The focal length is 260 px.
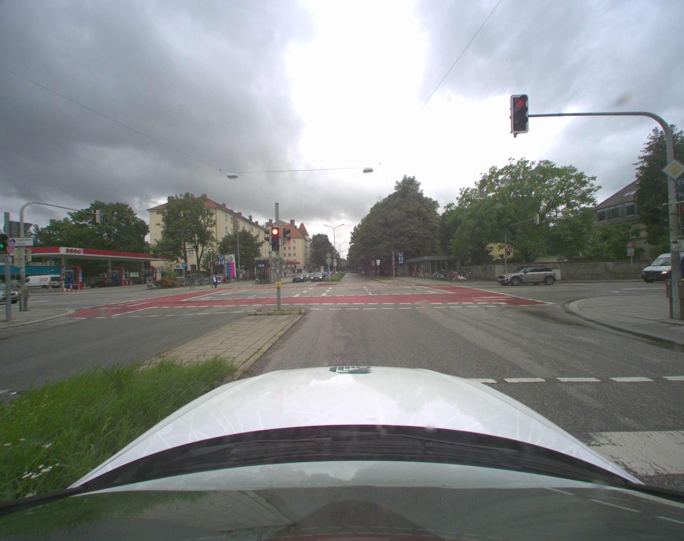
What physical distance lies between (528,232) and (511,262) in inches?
147

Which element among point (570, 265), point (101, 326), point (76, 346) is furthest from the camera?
point (570, 265)

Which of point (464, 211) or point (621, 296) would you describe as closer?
point (621, 296)

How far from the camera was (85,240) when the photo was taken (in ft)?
184

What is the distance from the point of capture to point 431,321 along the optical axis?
7560 mm

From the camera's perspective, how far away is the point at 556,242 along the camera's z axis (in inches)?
1031

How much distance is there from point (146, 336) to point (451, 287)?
783 inches

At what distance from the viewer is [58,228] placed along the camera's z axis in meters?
62.4

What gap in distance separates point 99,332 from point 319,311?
6.60 meters

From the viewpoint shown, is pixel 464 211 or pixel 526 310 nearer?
pixel 526 310

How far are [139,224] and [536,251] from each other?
78119 mm

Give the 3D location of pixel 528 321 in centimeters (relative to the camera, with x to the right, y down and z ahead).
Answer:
(509, 144, 716)

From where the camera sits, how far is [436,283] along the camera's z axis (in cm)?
2689

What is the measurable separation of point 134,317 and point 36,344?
12.2ft

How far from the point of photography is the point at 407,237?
150 ft

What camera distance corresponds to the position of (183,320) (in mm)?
8655

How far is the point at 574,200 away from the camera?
27.2m

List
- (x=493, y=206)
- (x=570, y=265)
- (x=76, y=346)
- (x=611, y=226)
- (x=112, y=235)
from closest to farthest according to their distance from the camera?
(x=76, y=346)
(x=493, y=206)
(x=570, y=265)
(x=611, y=226)
(x=112, y=235)

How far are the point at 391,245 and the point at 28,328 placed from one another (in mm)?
46045

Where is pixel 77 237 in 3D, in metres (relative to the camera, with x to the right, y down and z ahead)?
(-57.47, -6.75, 54.73)

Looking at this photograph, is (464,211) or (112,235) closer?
(464,211)

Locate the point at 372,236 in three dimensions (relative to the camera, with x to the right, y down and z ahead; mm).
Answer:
(4557, -5748, 45635)

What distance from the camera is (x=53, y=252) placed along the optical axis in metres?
33.4
